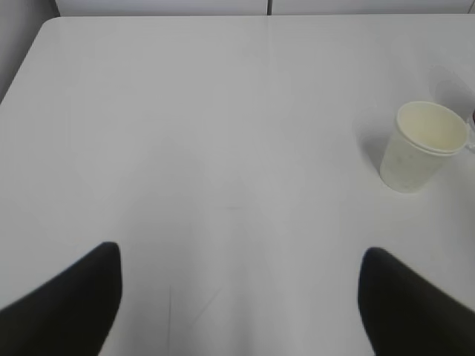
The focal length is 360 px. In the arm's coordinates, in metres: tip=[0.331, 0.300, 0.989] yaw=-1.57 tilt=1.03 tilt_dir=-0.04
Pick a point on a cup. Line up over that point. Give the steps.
Cup: pixel (421, 147)
Spot straight below the gripper: below the picture
Error right in the picture: about 0.188 m
Error up in the picture: about 0.196 m
Picture right, in the arm's axes = (cos(yaw), sin(yaw)) = (cos(-1.57), sin(-1.57)) = (0.001, -1.000)
Picture up, in the arm's axes = (-sin(yaw), cos(yaw)) = (1.000, 0.001)
Move = error right * picture right + error up * picture up = 0.188 * (0.001, -1.000) + 0.196 * (1.000, 0.001) = (0.196, -0.188) m
Goal = tip + move = (0.331, 0.300) + (0.196, -0.188) = (0.527, 0.112) m
Length of the move = sqrt(0.196^2 + (-0.188)^2) = 0.272 m
Lined up before the move (within 0.02 m)? 0.272 >= 0.02, so no
